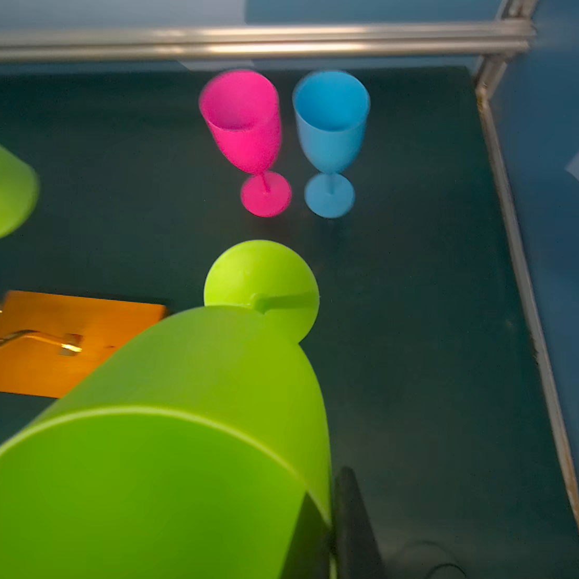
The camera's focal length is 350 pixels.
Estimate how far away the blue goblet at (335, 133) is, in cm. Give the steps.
Actual size ≈ 18.0 cm
Opposite edges: (327, 71), (345, 212)
Size in the image = sqrt((345 - 327)^2 + (212 - 71)^2) = 142 px
Distance from the camera = focal length * actual size / size in the image = 350 * 18.0 / 142 = 44.4 cm
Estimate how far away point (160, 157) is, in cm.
56.3
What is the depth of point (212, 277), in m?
0.230
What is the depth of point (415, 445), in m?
0.426
